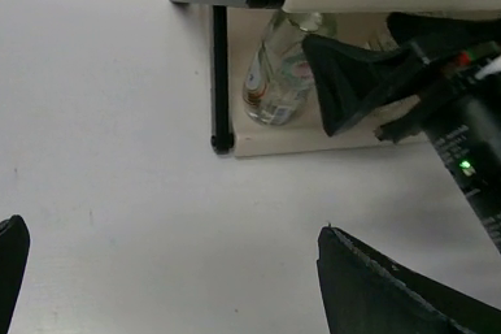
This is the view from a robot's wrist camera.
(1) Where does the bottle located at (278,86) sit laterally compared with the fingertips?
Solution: From here, 8.2 centimetres to the right.
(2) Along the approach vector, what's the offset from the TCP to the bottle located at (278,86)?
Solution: About 28.2 centimetres, forward only.
